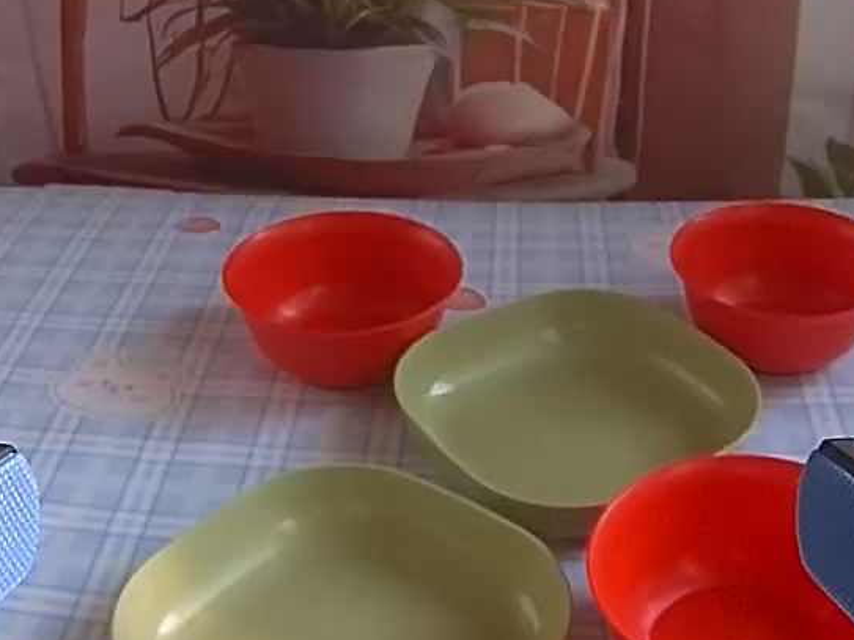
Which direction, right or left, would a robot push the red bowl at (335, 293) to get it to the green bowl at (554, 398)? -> Right
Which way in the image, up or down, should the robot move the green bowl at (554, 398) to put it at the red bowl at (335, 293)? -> Up
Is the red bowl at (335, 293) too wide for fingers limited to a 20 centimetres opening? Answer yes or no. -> No
